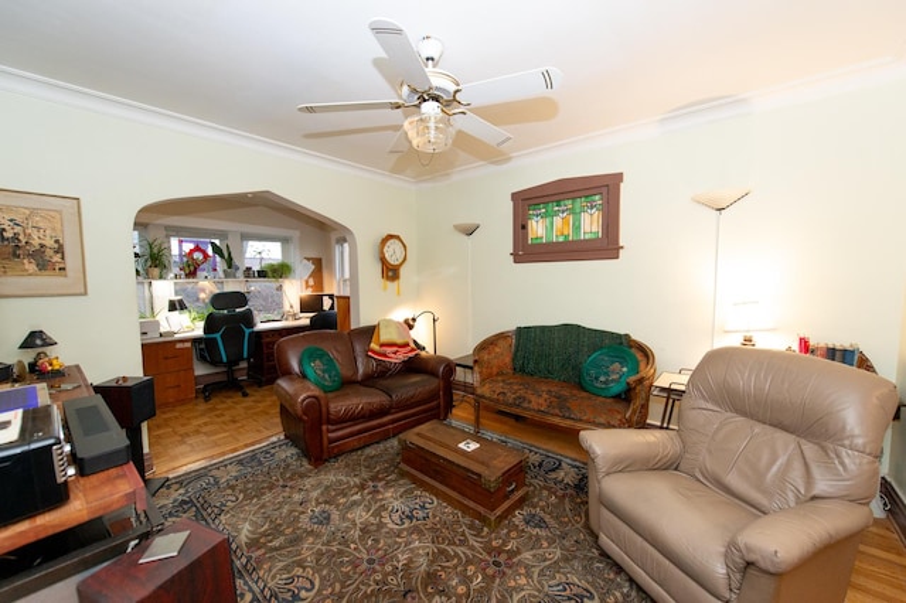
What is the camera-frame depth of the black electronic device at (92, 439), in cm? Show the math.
Edges: (85, 395), (108, 469)
Real span across the view: about 25.5 cm
Apparent span = sqrt((108 - 85)^2 + (469 - 395)^2) = 77 px
Focal length: about 370 px
Distance from the camera = focal length * real span / apparent span = 370 * 25.5 / 77 = 122.5 cm
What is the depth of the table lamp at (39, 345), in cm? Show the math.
Edges: (55, 339), (29, 371)
Real span across the view: about 24.9 cm
Apparent span = sqrt((55 - 29)^2 + (371 - 339)^2) = 41 px
Distance from the camera = focal length * real span / apparent span = 370 * 24.9 / 41 = 224.7 cm
